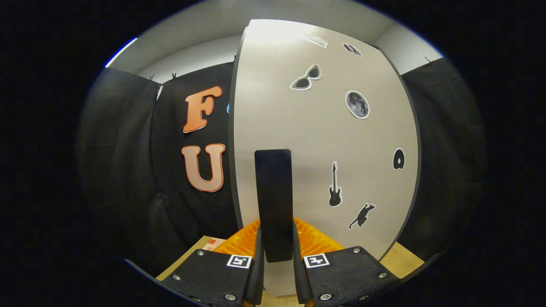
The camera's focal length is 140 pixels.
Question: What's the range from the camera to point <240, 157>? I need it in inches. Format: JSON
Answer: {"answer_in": 6}

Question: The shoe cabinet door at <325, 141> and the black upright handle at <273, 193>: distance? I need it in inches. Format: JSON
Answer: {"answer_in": 4}

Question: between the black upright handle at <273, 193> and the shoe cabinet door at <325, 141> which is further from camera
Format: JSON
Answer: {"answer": "shoe cabinet door"}

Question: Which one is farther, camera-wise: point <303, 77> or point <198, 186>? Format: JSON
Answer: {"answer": "point <198, 186>"}

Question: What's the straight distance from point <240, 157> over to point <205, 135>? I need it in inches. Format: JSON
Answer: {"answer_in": 26}

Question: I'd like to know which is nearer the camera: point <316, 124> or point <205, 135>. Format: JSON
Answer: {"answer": "point <316, 124>"}

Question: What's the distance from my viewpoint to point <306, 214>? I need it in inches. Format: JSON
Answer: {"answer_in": 7}

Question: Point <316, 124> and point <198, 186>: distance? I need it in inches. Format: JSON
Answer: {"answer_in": 30}

